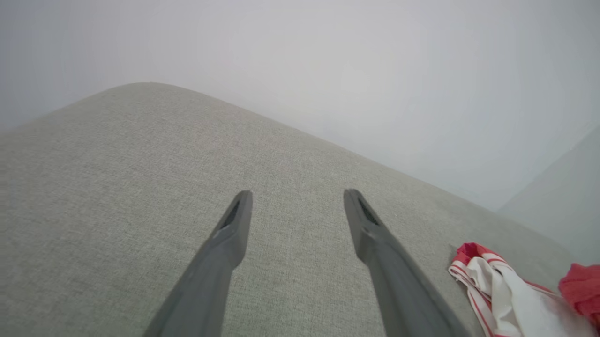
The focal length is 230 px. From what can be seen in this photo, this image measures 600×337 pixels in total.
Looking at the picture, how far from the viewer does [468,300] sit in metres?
0.24

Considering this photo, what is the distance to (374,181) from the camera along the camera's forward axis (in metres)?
0.37

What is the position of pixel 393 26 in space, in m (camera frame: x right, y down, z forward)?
(0.201, -0.279, 0.472)

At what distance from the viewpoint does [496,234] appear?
38.1 centimetres

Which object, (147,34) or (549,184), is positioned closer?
(147,34)

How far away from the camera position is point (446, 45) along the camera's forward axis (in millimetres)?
482

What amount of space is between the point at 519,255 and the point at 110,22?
904mm

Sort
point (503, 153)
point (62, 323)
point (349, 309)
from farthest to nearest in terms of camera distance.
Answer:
1. point (503, 153)
2. point (349, 309)
3. point (62, 323)

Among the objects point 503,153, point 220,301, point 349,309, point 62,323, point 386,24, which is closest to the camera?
point 220,301

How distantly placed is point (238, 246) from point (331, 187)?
0.24 meters

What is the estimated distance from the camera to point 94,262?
0.16 m

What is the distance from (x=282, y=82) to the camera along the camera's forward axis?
0.55m

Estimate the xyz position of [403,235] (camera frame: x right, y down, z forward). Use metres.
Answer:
(0.132, 0.093, 0.282)

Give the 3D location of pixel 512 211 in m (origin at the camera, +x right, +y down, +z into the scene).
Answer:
(0.696, 0.165, 0.712)

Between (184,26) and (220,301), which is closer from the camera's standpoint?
(220,301)

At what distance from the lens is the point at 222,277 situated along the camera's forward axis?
0.235 ft

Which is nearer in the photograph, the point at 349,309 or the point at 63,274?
the point at 63,274

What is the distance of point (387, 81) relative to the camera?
1.758ft

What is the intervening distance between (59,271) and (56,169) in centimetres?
11.3

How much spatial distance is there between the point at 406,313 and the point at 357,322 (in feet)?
0.53

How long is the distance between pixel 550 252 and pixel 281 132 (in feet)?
1.88

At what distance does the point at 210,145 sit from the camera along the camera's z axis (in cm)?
30.4

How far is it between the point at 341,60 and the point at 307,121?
167 mm
